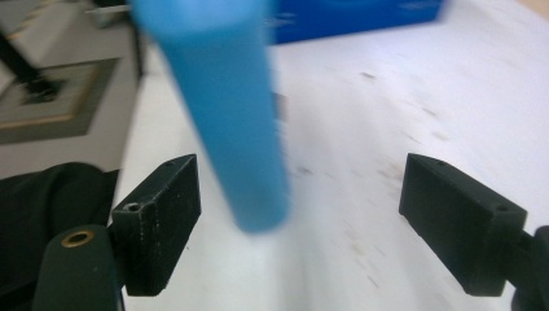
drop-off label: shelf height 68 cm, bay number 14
What is the distance between the camera and point (426, 83), in millimetres? Return JSON.
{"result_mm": 293}
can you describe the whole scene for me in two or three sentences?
a black gripper is reaching over a white, marked-up surface, with a blurry light blue upright object between its jaws. part of a darker blue item shows at the top edge. off to the left there's a grey floor and something black.
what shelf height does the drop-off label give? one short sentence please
the label gives a shelf height of 68 cm.
Estimate the camera's range to point (187, 205). I need it in millimetres. Return JSON.
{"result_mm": 89}
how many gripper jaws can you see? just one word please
two
Camera-wise, the blurred bottle seen at (227, 117) or point (44, 180), which is closer? Return JSON.
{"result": "blurred bottle seen at (227, 117)"}
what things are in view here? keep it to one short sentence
a blurry light blue cylinder-like object, part of a darker blue item, a white surface, something black at the left and the black gripper jaws.
